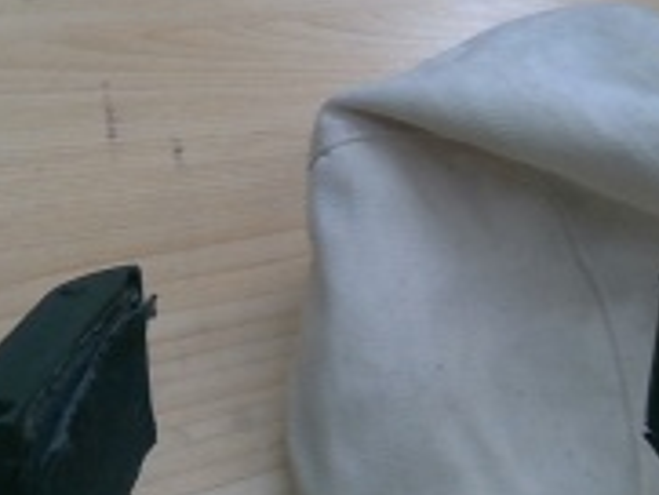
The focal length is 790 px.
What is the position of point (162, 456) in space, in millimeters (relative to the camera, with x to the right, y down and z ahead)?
(-42, 52, 194)

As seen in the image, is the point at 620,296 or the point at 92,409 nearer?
the point at 92,409

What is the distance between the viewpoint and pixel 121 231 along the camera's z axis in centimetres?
23.6

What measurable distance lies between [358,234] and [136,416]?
9.0 cm

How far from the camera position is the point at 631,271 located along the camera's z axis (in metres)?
0.180

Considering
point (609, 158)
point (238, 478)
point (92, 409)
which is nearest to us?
point (92, 409)

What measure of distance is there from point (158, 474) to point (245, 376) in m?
0.035

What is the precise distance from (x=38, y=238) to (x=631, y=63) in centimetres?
16.6

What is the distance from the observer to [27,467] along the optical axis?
0.220 ft

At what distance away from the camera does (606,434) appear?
6.95 inches

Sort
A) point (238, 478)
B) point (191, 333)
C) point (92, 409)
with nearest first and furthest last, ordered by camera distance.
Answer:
point (92, 409), point (238, 478), point (191, 333)

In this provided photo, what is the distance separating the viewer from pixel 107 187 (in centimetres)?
24.6

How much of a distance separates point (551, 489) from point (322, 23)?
0.669 ft

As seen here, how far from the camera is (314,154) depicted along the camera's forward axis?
183mm

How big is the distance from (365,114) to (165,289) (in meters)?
0.084

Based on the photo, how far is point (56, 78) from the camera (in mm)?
273

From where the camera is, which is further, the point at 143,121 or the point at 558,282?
the point at 143,121

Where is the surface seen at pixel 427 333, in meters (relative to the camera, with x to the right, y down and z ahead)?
(0.021, 0.019, 0.173)

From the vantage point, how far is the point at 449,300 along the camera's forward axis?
0.176 meters

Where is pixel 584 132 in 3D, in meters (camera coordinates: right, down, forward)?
(0.047, -0.021, 0.147)

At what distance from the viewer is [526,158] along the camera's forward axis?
0.516 ft

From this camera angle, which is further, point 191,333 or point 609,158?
point 191,333

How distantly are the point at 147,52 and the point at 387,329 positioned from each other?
0.165m
